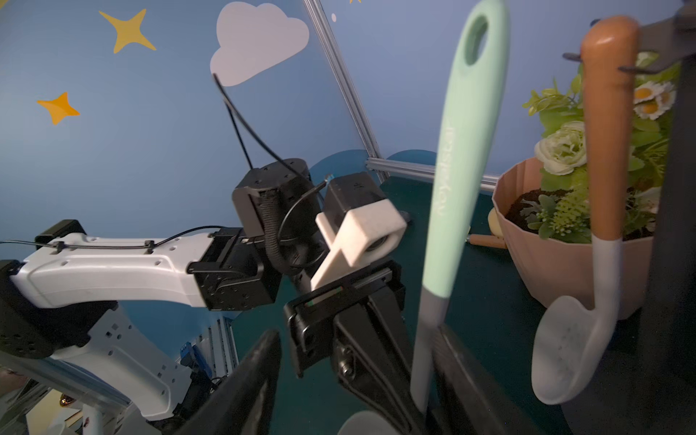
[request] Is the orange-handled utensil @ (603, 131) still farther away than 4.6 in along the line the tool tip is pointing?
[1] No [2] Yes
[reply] [1] No
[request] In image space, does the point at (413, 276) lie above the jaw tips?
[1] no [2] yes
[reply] [2] yes
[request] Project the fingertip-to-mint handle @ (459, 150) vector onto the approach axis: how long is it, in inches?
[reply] 0.3 in.
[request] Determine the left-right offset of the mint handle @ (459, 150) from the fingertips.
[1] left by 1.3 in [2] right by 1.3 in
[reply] [2] right by 1.3 in
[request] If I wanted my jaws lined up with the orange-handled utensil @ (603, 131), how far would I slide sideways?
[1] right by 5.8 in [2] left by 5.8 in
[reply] [1] right by 5.8 in
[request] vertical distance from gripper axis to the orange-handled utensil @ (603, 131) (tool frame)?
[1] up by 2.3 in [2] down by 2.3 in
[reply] [1] up by 2.3 in
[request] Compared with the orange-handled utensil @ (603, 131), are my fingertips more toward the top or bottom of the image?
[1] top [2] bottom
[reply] [2] bottom
